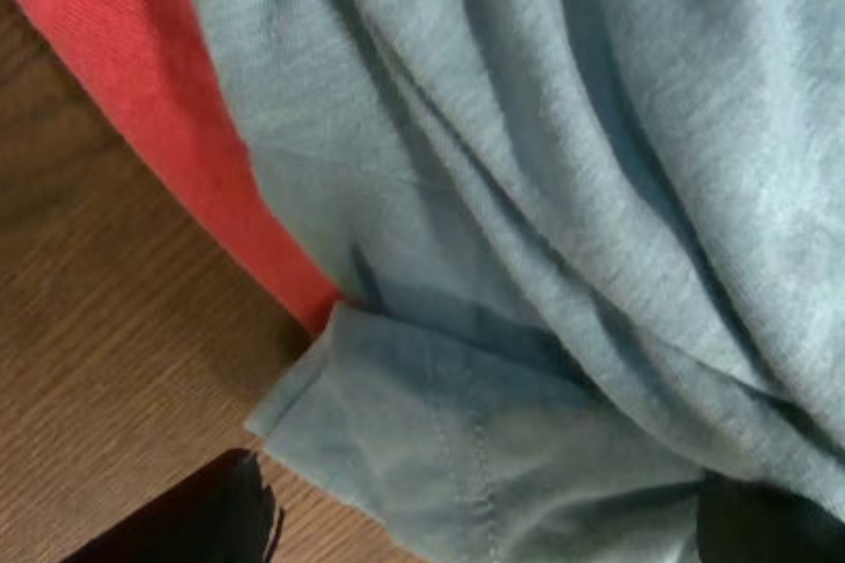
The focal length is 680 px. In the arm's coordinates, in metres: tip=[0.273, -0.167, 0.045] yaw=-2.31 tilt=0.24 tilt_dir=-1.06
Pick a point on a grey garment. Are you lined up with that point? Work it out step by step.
Grey garment: pixel (699, 126)
Where the gripper would land: (477, 465)
Error right in the image: about 0.024 m
Error up in the image: about 0.051 m
Image right, in the arm's axes = (cos(yaw), sin(yaw)) = (cos(-2.31), sin(-2.31)) = (-0.674, -0.739)
Image up, in the arm's axes = (-sin(yaw), cos(yaw)) = (0.739, -0.674)
Move = error right * image right + error up * image up = 0.024 * (-0.674, -0.739) + 0.051 * (0.739, -0.674) = (0.022, -0.052) m
Target = tip + move = (0.273, -0.167) + (0.022, -0.052) = (0.295, -0.219) m
Length of the move = sqrt(0.022^2 + (-0.052)^2) = 0.056 m
Lined up (within 0.02 m)? 0.056 >= 0.02, so no
